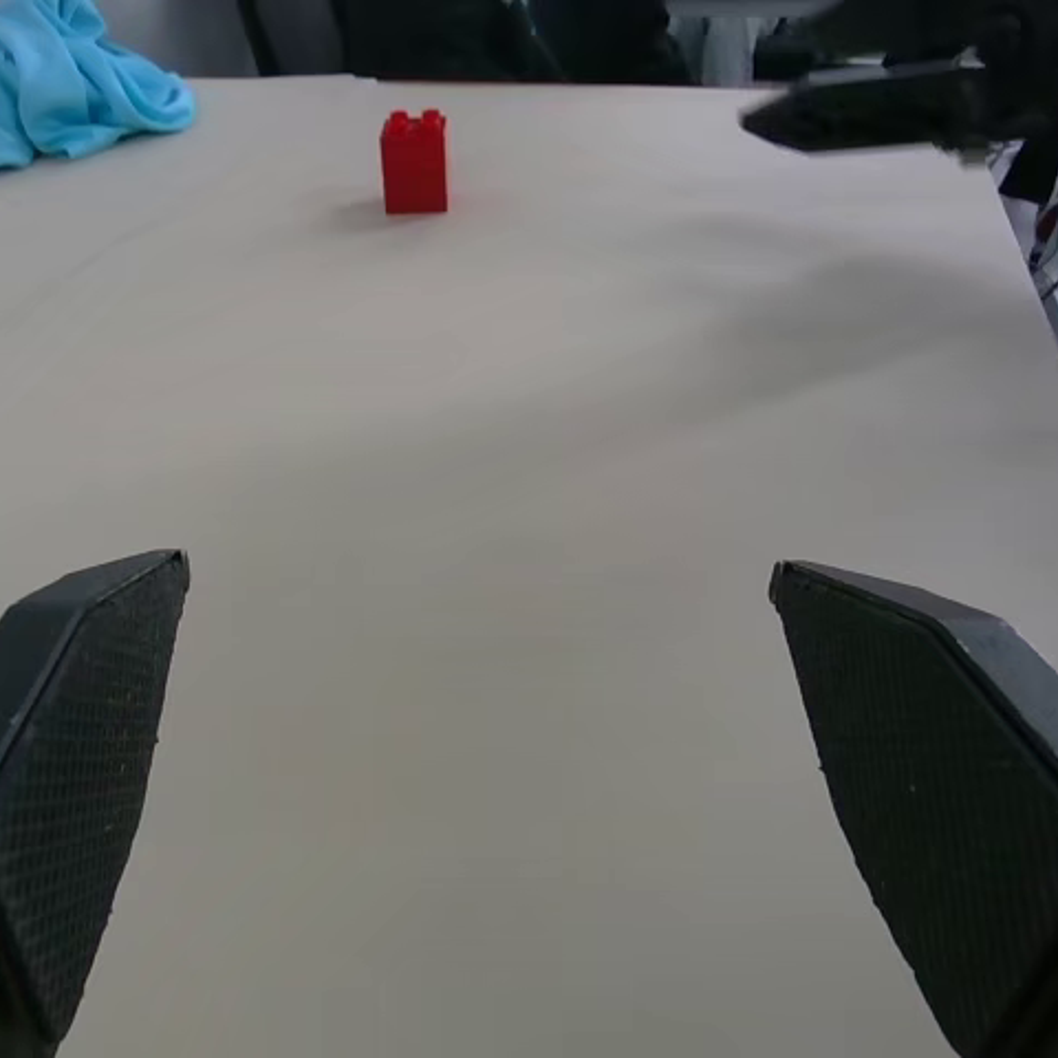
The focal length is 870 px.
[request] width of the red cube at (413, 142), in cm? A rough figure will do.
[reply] That'd be about 3 cm.
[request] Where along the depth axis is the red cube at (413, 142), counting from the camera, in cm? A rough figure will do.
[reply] It's 44 cm away.
